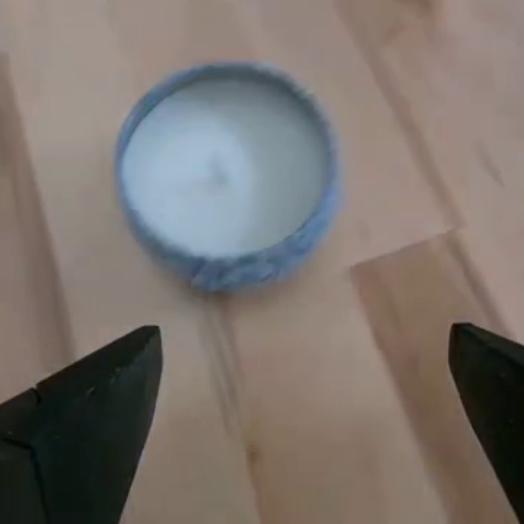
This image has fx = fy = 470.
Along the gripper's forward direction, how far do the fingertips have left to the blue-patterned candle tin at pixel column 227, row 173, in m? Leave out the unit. 0.035
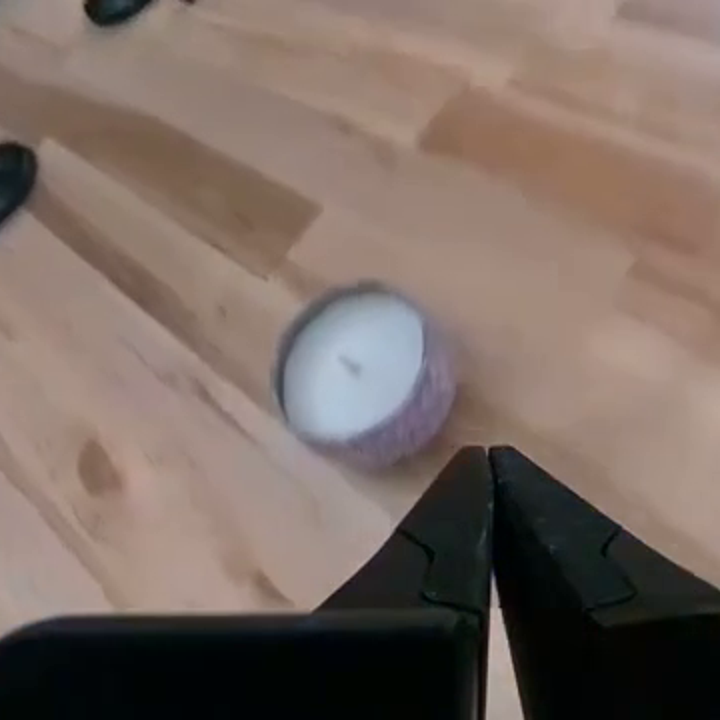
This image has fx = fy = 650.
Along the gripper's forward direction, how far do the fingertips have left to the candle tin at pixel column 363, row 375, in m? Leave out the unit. 0.101
